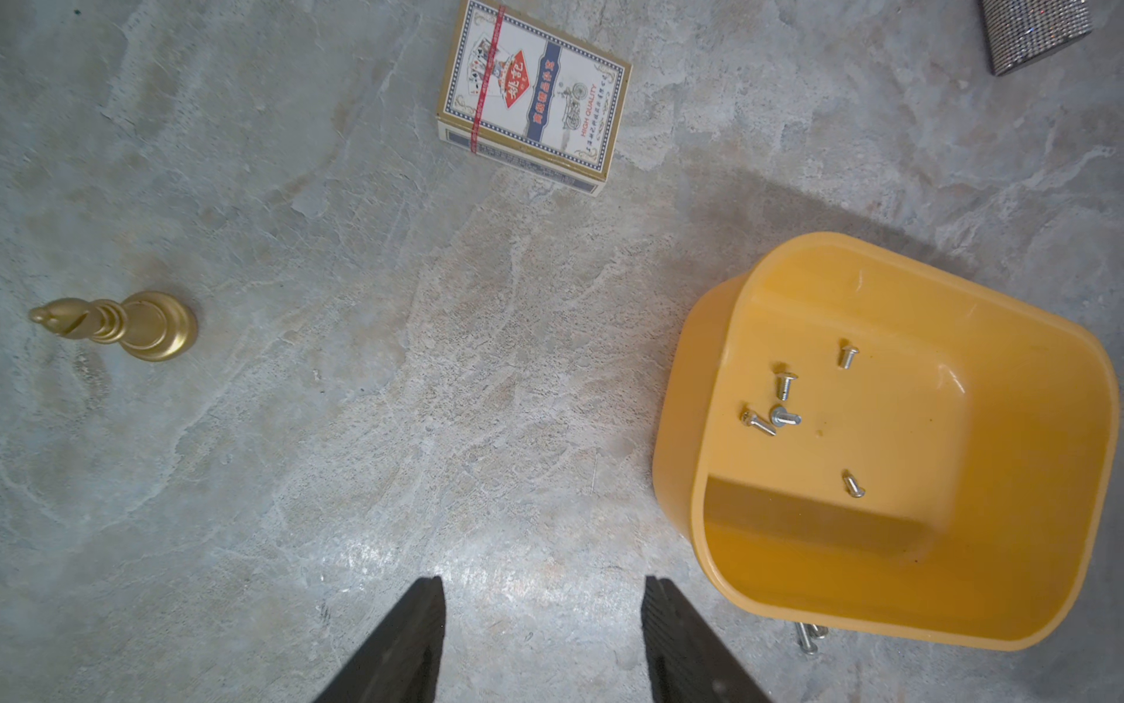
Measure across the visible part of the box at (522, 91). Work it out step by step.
True size ≈ 8.5 cm
Endpoints: (448, 65), (617, 126)
Apparent size = sqrt((617 - 448)^2 + (126 - 65)^2) = 180 px
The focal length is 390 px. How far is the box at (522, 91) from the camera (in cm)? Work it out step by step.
Depth = focal length * true size / apparent size = 390 * 8.5 / 180 = 18.4 cm
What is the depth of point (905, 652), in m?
0.27
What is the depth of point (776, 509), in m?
0.24
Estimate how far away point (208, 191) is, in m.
0.18
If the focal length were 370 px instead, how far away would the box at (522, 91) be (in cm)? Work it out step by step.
Depth = focal length * true size / apparent size = 370 * 8.5 / 180 = 17.5 cm
